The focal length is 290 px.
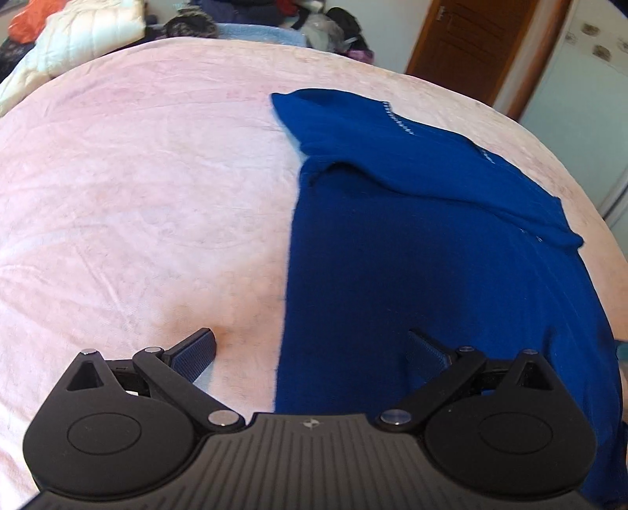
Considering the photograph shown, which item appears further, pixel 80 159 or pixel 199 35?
pixel 199 35

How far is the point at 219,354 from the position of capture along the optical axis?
138 mm

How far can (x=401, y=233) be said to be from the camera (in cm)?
21.8

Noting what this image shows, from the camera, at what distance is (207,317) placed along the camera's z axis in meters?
0.149

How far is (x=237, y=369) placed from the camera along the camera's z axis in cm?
13.6

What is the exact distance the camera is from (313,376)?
0.462 ft

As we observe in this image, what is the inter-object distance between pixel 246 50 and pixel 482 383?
0.651m

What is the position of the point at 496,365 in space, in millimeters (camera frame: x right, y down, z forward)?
(65, 36, 85)

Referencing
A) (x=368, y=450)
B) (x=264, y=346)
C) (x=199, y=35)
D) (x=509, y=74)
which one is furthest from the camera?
(x=509, y=74)

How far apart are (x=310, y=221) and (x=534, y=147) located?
773 millimetres

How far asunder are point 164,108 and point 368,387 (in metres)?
0.337

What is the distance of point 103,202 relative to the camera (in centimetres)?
17.3

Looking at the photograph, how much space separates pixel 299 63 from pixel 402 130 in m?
0.279

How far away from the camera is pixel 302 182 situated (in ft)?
0.740

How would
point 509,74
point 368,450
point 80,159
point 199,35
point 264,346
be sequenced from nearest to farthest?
point 368,450 < point 264,346 < point 80,159 < point 199,35 < point 509,74

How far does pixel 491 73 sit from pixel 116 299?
2803mm

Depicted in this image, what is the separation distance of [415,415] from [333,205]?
0.175m

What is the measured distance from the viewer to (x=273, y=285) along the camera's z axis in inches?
6.67

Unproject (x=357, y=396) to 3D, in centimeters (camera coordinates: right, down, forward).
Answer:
(2.3, 6.8, 13.8)

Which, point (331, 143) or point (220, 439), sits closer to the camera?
point (220, 439)

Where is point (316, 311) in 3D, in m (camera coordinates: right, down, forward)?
(0.002, 0.027, 0.163)

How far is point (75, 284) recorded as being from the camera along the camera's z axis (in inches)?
5.26

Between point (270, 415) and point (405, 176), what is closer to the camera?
point (270, 415)
